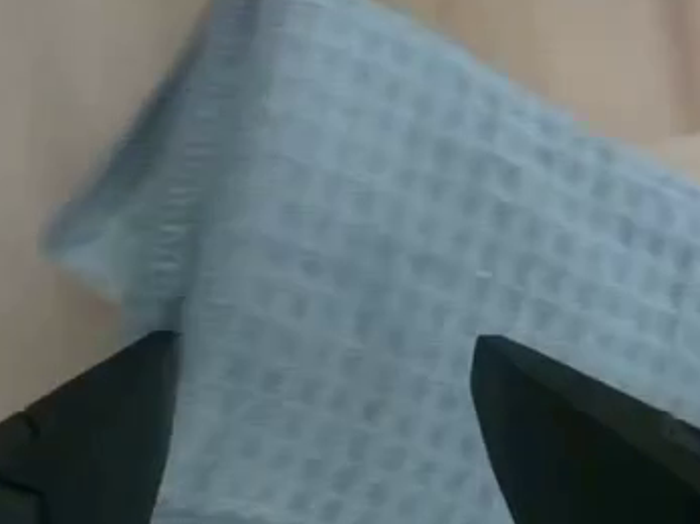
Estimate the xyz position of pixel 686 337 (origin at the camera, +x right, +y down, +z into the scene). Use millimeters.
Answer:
(74, 17, 153)

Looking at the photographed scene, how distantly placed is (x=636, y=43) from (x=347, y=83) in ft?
0.270

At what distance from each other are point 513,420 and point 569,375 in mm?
10

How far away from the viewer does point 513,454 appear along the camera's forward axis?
9.6cm

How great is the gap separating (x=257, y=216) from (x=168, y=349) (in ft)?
0.126

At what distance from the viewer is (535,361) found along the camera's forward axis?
9.7 cm

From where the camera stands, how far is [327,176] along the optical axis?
5.08 inches

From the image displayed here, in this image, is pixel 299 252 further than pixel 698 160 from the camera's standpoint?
No

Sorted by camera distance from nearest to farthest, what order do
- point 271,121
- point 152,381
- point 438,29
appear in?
point 152,381 < point 271,121 < point 438,29

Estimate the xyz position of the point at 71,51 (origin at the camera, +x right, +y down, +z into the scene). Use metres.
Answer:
(-0.060, -0.045, 0.134)

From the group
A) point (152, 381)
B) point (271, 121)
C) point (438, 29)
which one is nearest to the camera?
point (152, 381)

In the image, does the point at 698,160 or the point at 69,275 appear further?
the point at 698,160

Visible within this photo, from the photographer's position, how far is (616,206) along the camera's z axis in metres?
0.149

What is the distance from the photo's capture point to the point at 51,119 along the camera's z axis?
13.3cm

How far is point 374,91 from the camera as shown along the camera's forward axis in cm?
13.3

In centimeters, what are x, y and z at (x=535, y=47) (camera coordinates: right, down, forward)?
(4.4, -5.2, 16.1)

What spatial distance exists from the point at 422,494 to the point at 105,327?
75mm

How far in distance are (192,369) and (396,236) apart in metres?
0.048

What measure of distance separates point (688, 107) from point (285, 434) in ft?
0.421

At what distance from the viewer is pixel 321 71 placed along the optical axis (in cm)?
12.9

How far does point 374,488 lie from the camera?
0.446 ft

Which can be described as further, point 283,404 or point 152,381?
point 283,404

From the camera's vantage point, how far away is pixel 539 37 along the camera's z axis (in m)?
0.161
